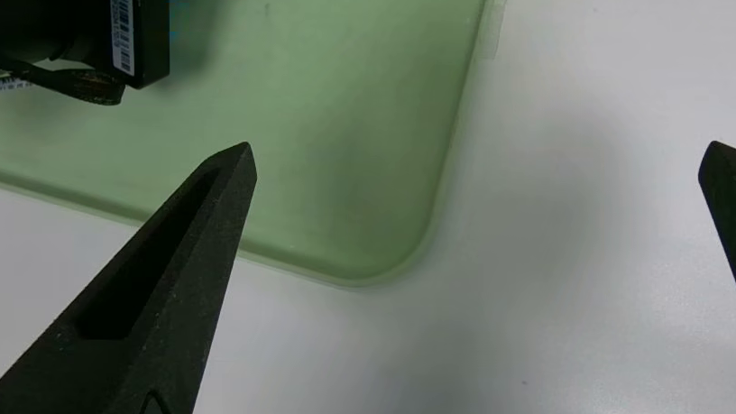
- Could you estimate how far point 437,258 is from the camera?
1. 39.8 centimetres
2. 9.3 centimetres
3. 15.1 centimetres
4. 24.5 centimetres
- 4
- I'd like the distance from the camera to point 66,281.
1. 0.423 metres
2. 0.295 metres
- 2
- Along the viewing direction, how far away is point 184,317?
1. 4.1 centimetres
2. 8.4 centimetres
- 2
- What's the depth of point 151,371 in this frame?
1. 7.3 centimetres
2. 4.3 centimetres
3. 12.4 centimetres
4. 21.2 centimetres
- 1
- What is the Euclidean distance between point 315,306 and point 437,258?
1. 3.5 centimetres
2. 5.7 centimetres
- 2
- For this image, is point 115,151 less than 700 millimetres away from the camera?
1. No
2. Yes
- 2
